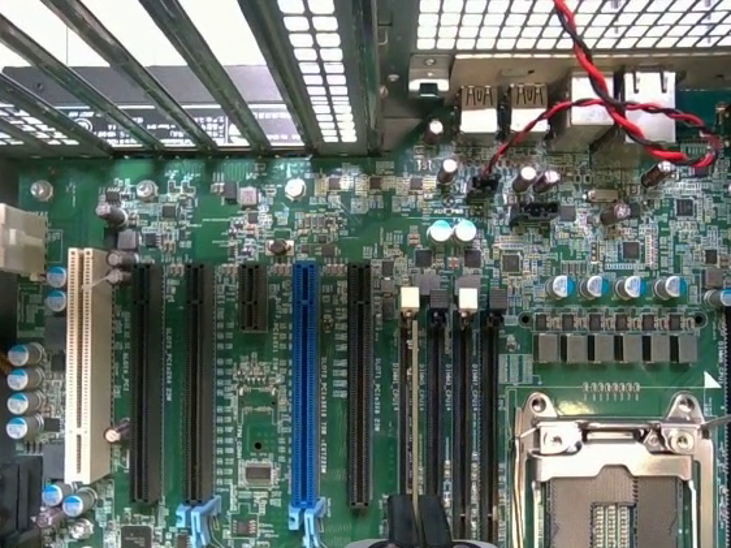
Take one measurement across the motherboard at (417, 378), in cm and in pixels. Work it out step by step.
Real size ≈ 27.2 cm
Endpoints: (17, 384), (727, 374)
Size in the image = sqrt((727 - 17)^2 + (384 - 374)^2) = 710 px
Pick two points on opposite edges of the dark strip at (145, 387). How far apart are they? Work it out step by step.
Real size ≈ 9.0 cm
Endpoints: (145, 503), (147, 264)
Size in the image = sqrt((147 - 145)^2 + (503 - 264)^2) = 239 px
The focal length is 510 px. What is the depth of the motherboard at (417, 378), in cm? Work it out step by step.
Depth = focal length * real size / size in the image = 510 * 27.2 / 710 = 19.5 cm
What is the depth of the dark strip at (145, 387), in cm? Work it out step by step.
Depth = focal length * real size / size in the image = 510 * 9.0 / 239 = 19.2 cm
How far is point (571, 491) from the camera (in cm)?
19.4
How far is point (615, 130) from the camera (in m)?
0.173
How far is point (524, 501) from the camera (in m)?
0.194
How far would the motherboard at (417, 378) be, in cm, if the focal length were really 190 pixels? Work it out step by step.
Depth = focal length * real size / size in the image = 190 * 27.2 / 710 = 7.3 cm
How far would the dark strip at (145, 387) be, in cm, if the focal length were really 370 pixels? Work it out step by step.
Depth = focal length * real size / size in the image = 370 * 9.0 / 239 = 13.9 cm
